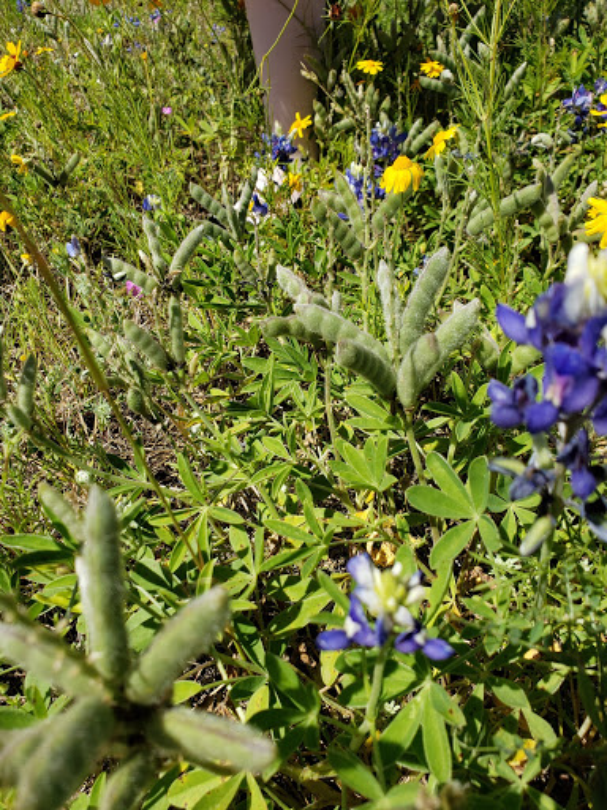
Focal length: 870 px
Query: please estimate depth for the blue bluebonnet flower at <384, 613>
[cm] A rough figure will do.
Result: 20 cm
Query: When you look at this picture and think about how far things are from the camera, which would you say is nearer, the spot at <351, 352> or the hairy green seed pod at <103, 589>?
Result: the hairy green seed pod at <103, 589>
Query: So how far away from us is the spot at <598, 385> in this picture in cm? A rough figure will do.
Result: 19 cm
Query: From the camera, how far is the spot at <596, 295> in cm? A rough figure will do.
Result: 19 cm
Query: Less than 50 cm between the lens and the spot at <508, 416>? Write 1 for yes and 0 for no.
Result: 1
